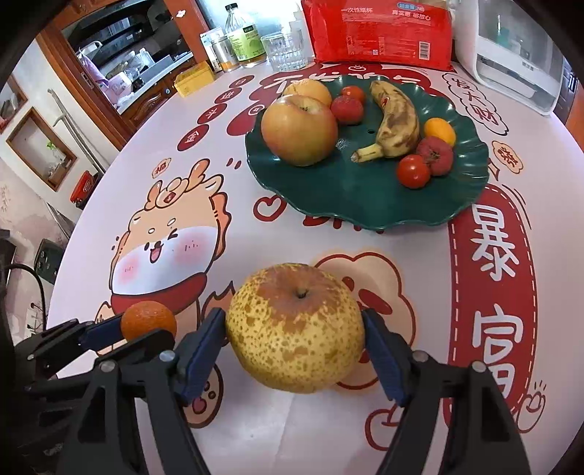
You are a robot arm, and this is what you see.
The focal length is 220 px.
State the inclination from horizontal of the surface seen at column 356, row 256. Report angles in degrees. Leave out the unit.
0
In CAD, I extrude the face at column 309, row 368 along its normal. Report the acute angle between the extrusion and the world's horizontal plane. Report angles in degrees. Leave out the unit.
52
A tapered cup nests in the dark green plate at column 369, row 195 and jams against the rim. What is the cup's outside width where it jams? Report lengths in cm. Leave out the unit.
21.5
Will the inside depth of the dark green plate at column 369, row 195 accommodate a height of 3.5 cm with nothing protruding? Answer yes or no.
no
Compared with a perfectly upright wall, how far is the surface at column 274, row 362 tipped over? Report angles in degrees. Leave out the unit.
61
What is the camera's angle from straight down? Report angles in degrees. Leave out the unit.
32
